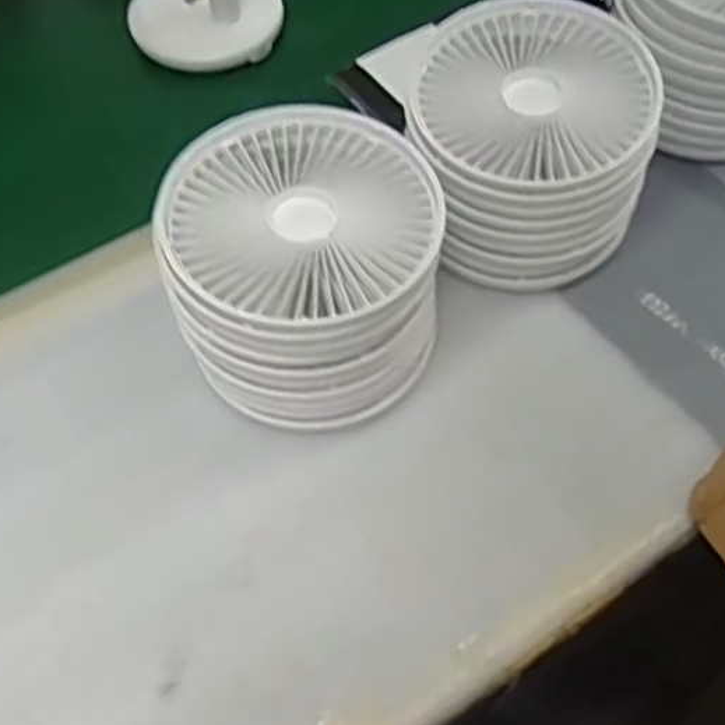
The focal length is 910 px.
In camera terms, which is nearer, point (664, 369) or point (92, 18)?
point (664, 369)

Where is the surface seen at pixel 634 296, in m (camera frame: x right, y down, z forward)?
(0.159, -0.038, 0.528)

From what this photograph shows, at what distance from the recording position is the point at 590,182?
46.8cm

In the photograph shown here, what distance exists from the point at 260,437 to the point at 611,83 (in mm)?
271

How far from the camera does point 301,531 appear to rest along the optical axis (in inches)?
17.98

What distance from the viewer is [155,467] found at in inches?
18.70

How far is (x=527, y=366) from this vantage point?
50.4 cm

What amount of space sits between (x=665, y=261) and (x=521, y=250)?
0.333 feet

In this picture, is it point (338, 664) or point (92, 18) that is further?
point (92, 18)

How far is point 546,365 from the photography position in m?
0.505

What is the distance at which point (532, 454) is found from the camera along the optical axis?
47.6cm

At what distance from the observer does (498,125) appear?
1.584ft

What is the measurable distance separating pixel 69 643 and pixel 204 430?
0.398 ft

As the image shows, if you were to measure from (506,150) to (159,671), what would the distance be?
30.9 centimetres

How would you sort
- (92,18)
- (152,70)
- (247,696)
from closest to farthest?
(247,696) → (152,70) → (92,18)

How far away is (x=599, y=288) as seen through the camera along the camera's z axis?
53.2 cm

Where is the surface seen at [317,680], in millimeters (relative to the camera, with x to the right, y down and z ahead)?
(-20, 144, 416)

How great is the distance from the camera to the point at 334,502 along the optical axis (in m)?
0.466

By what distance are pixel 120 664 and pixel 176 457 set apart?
0.104 metres

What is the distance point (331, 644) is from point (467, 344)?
7.19 inches

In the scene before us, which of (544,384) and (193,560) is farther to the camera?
(544,384)

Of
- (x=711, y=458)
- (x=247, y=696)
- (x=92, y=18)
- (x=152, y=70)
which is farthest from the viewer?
(x=92, y=18)

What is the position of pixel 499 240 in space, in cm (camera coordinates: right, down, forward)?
(7.5, -6.6, 49.7)
